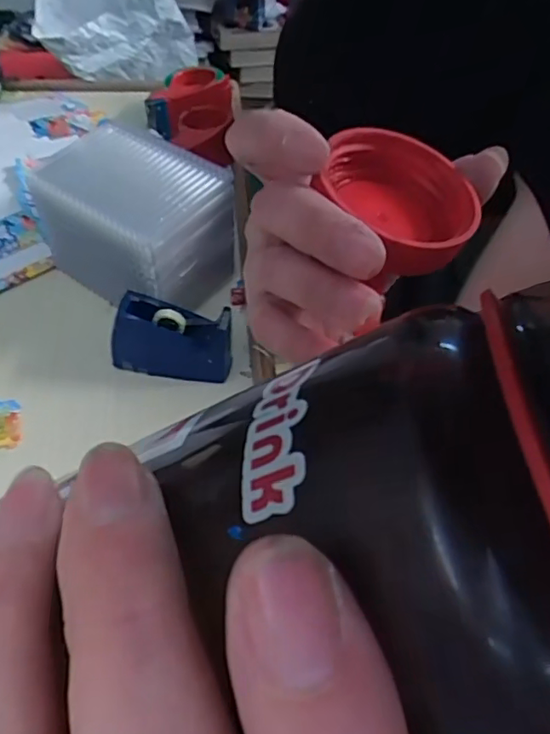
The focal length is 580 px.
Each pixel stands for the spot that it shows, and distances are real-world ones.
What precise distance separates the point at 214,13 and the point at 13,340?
1663 millimetres

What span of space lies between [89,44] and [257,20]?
81.5 centimetres

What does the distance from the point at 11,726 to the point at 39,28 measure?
142.5cm

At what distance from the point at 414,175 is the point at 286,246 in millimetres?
61

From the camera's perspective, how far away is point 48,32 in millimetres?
1195

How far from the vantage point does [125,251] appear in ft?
2.064

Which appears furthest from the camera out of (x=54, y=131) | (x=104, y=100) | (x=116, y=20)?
(x=116, y=20)

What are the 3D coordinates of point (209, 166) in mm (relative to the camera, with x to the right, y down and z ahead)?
(-76, -234, 674)

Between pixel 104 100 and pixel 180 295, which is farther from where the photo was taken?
pixel 104 100

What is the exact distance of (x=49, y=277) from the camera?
0.761 m

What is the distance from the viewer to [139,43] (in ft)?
4.129

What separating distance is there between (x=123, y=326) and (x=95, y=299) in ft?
0.421

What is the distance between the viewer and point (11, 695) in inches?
2.87

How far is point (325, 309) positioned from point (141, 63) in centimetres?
134.7

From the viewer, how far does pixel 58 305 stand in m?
0.740

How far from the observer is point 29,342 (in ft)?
2.298

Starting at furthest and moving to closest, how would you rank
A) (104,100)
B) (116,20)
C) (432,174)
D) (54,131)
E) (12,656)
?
(116,20) → (104,100) → (54,131) → (432,174) → (12,656)

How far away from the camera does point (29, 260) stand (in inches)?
30.11

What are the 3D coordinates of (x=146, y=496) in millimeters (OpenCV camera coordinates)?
(-17, 18, 79)

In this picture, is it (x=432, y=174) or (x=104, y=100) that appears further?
(x=104, y=100)

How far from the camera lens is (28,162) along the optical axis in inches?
31.71

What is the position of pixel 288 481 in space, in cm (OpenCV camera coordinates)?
(0.2, 1.4, 7.0)

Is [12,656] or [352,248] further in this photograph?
[352,248]
